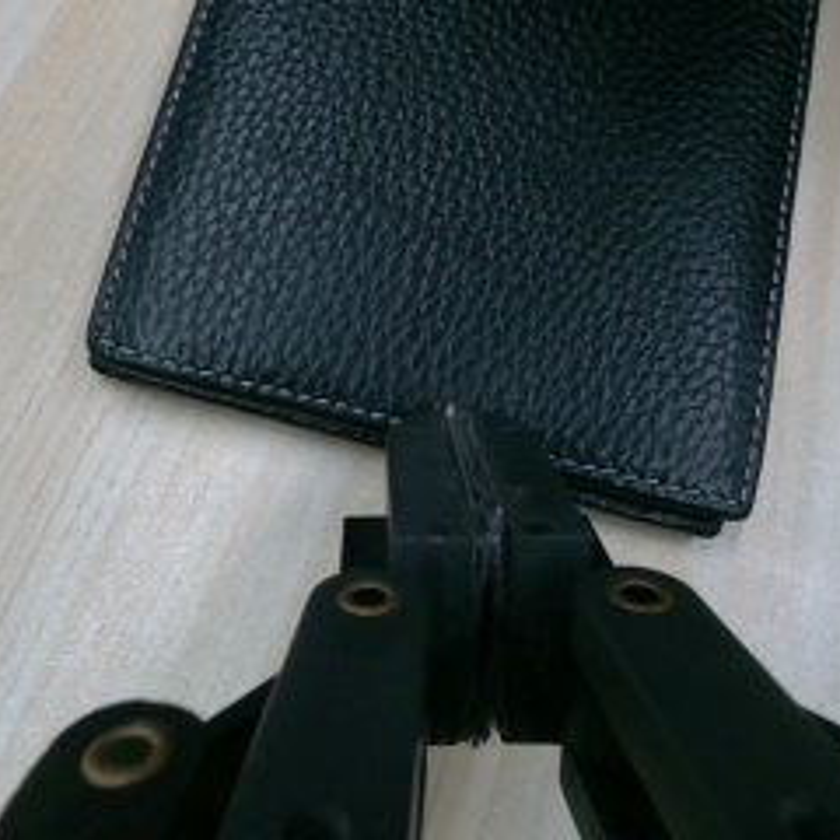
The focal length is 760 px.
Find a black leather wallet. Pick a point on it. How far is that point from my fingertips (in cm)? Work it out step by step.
Where the fingertips would meet: pixel (460, 470), depth ≈ 11.4 cm
Black leather wallet: pixel (460, 204), depth ≈ 12.2 cm
Ahead = object depth - fingertip depth = 12.2 - 11.4 = 0.8 cm
Right of the fingertips ≈ 0.1 cm
Down from the fingertips ≈ -4.2 cm
Total distance = √(ahead² + right² + down²) = √(0.8² + 0.1² + (-4.2)²) = 4.3 cm
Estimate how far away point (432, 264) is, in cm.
11.9
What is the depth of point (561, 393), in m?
0.12
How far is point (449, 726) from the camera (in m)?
0.07
